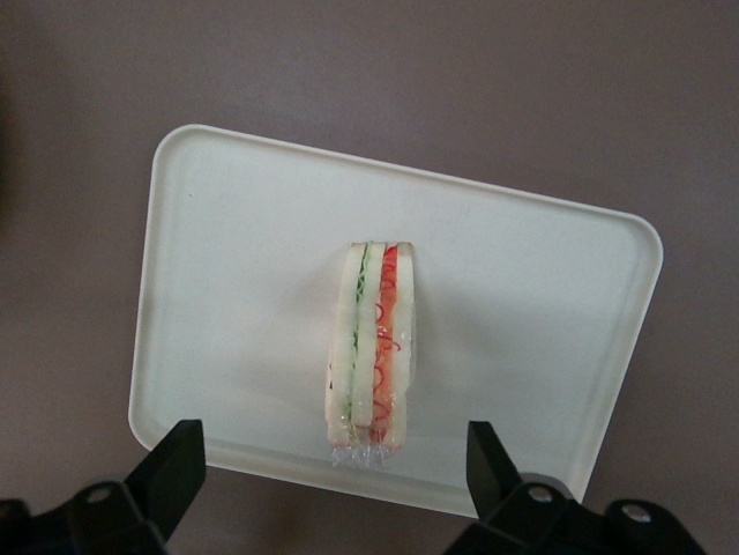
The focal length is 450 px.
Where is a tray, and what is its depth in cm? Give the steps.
Location: (535, 283)
Edge pixels: (141, 282), (621, 380)
Size in pixels = √((621 - 141)² + (380 - 282)²) = 490 px
Real size ≈ 38.3 cm
Depth = focal length × real size / size in pixels = 450 × 38.3 / 490 = 35.2 cm
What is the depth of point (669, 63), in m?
0.306
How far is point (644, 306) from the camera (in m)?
0.336
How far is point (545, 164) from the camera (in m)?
0.321
